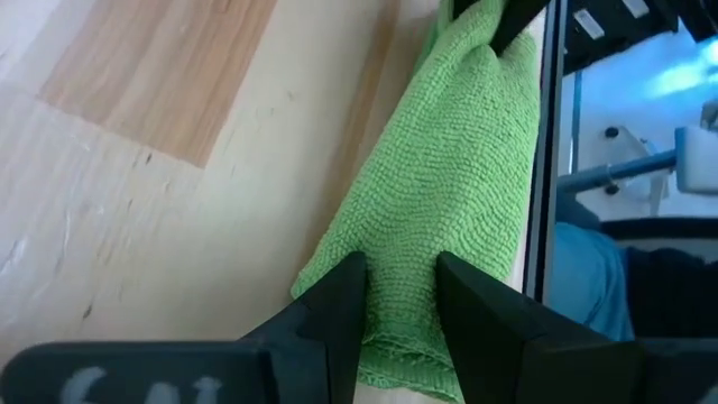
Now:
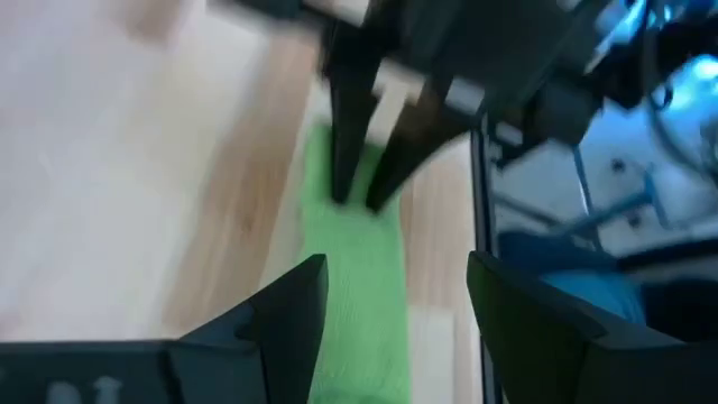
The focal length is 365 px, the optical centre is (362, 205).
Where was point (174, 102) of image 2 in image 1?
out of view
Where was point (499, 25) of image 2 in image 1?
moved
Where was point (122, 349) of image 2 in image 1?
on the gripper
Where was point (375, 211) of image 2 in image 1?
moved
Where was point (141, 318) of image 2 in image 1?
[26, 64]
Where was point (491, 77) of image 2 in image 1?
moved
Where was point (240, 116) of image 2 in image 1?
out of view
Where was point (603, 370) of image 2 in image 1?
on the gripper
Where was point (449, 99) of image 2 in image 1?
out of view
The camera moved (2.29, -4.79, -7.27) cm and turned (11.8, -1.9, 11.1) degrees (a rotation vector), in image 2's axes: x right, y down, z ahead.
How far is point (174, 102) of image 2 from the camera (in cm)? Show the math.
In image 1: out of view, so can't triangulate
Estimated depth ≈ 20.4 cm
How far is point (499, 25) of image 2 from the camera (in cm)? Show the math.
In image 1: it moved, so can't triangulate
Estimated depth ≈ 12.9 cm
